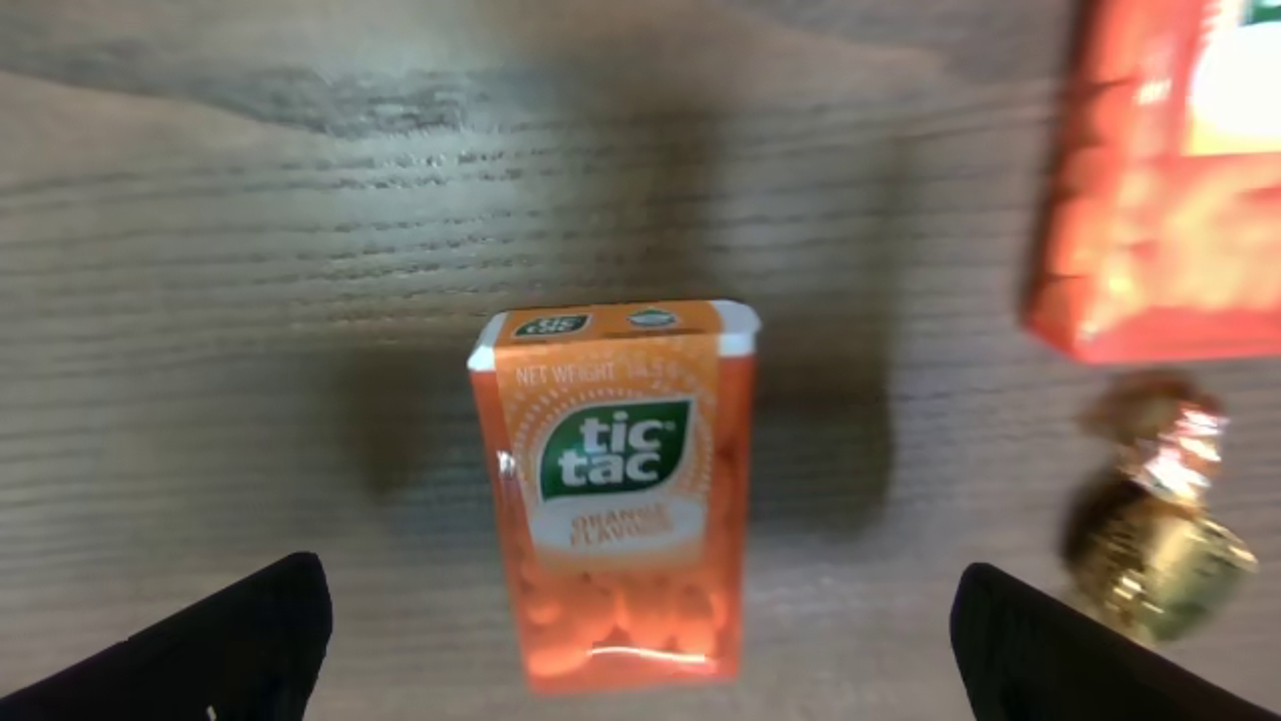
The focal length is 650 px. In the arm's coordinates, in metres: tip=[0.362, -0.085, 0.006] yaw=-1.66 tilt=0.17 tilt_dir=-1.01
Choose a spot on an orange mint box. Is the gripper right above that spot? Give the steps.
Orange mint box: at (619, 491)
Going straight down, the gripper lands at: (627, 591)
Offset right in the image ≈ -0.001 m
Offset up in the image ≈ 0.018 m
Image right, in the arm's axes = (cos(yaw), sin(yaw)) = (cos(-1.66), sin(-1.66)) = (-0.089, -0.996)
Image up, in the arm's axes = (-sin(yaw), cos(yaw)) = (0.996, -0.089)
Move = offset right × image right + offset up × image up = -0.001 × (-0.089, -0.996) + 0.018 × (0.996, -0.089) = (0.018, -0.001) m
Target = tip + move = (0.362, -0.085) + (0.018, -0.001) = (0.380, -0.086) m
Length of the move = √(0.018² + (-0.001)²) = 0.018 m
Lined up (within 0.02 m)? 0.018 < 0.02, so yes
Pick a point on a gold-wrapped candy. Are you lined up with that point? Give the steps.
Gold-wrapped candy: at (1151, 509)
Going straight down, the gripper lands at: (627, 591)
Offset right in the image ≈ 0.087 m
Offset up in the image ≈ 0.007 m
Image right, in the arm's axes = (cos(yaw), sin(yaw)) = (cos(-1.66), sin(-1.66)) = (-0.089, -0.996)
Image up, in the arm's axes = (-sin(yaw), cos(yaw)) = (0.996, -0.089)
Move = offset right × image right + offset up × image up = 0.087 × (-0.089, -0.996) + 0.007 × (0.996, -0.089) = (-0.001, -0.087) m
Target = tip + move = (0.362, -0.085) + (-0.001, -0.087) = (0.361, -0.172) m
Length of the move = √((-0.001)² + (-0.087)²) = 0.087 m
Lined up (within 0.02 m)? 0.087 ≥ 0.02, so no
